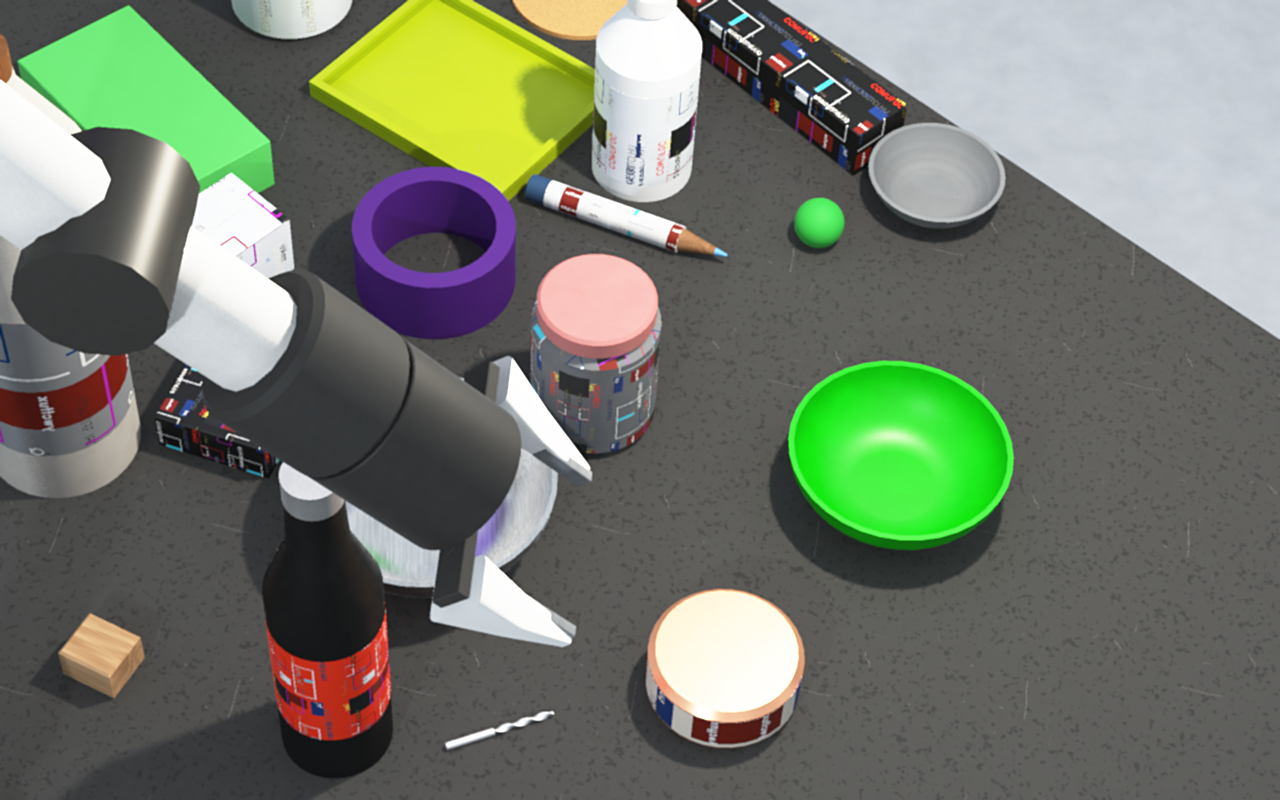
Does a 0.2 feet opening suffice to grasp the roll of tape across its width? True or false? False.
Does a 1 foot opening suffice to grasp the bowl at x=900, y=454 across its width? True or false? True.
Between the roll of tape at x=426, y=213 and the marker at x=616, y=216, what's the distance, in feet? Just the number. 0.4
